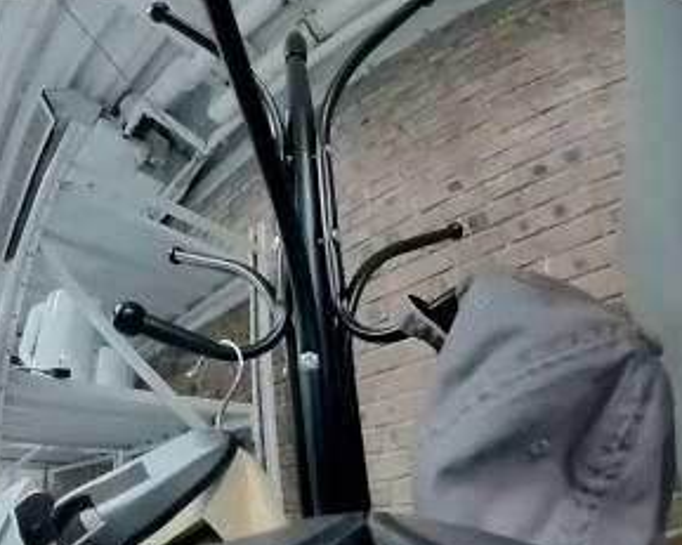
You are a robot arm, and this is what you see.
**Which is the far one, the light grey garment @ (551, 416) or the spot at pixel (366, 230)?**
The spot at pixel (366, 230) sits farther back.

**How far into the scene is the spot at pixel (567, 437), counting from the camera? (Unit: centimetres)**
Somewhere near 11.2 cm.

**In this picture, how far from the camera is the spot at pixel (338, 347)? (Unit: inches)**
It's about 10.2 in away.

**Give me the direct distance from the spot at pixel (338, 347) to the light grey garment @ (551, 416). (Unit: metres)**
Somewhere around 0.167 m.

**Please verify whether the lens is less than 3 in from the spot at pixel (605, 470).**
No.

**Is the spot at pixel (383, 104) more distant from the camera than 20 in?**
Yes.

